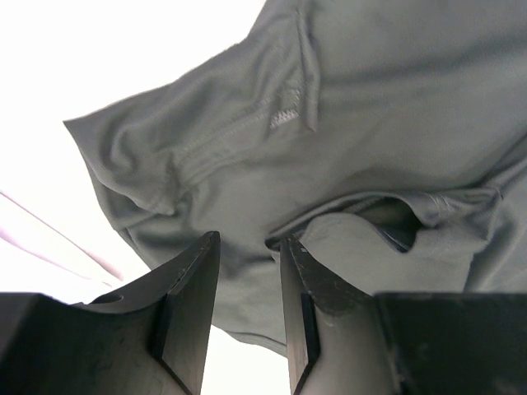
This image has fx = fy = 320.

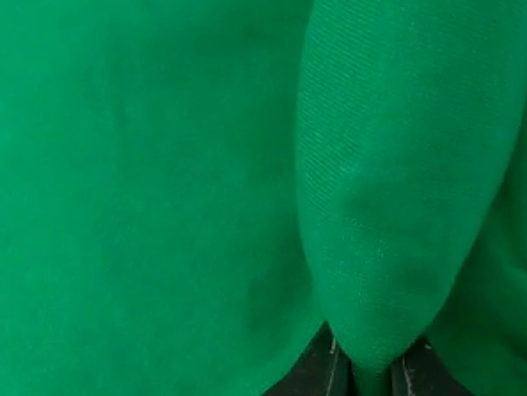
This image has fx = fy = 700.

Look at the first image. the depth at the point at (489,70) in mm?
174
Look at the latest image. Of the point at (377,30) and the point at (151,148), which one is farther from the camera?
point at (151,148)
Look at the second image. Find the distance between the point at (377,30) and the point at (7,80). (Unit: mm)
106
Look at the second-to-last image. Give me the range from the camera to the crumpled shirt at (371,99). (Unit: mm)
188
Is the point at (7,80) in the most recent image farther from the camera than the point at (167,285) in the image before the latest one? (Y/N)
Y.
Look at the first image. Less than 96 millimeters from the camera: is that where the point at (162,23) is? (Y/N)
N.
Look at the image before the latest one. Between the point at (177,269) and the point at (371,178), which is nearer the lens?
point at (177,269)
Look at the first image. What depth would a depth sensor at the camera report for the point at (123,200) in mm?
204
